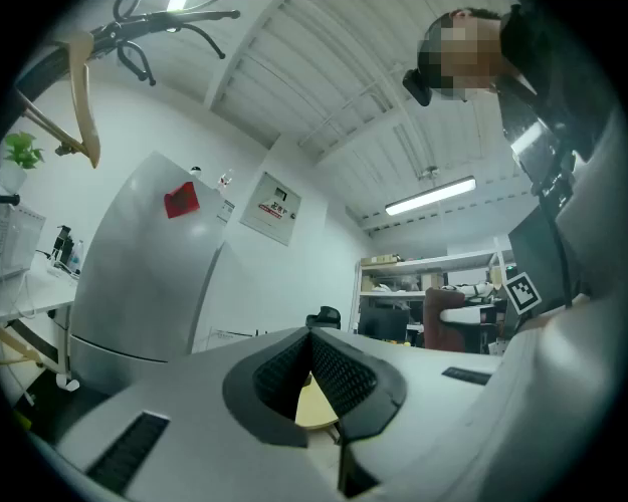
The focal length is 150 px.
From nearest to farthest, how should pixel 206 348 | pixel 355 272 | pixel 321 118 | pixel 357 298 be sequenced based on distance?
1. pixel 206 348
2. pixel 321 118
3. pixel 357 298
4. pixel 355 272

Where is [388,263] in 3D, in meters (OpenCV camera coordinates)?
(1.091, 0.185, 2.098)

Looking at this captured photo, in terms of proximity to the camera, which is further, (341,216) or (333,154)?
(341,216)

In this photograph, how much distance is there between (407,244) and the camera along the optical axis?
2655mm

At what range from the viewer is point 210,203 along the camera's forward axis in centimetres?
64.0

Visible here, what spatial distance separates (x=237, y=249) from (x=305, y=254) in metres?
0.656

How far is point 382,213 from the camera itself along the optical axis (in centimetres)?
266.6

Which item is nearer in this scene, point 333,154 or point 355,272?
point 333,154

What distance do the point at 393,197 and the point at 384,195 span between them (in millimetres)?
159

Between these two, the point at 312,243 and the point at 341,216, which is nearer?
the point at 312,243

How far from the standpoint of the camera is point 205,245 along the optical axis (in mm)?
621

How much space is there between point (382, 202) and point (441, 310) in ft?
8.423

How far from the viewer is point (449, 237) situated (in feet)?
6.970

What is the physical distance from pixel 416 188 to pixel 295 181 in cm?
180.3

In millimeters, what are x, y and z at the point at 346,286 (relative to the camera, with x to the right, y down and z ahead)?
(487, 542, 2240)

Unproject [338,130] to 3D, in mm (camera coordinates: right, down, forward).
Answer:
(279, -1380, 1446)

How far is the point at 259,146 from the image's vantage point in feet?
5.021

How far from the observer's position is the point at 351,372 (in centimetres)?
6.4

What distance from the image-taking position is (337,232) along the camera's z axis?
7.509 feet

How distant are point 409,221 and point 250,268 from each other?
9.678 ft

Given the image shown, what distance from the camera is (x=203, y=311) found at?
0.800 m

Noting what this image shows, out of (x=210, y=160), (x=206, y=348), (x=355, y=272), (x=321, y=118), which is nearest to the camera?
(x=206, y=348)

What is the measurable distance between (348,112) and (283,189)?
107.8 centimetres
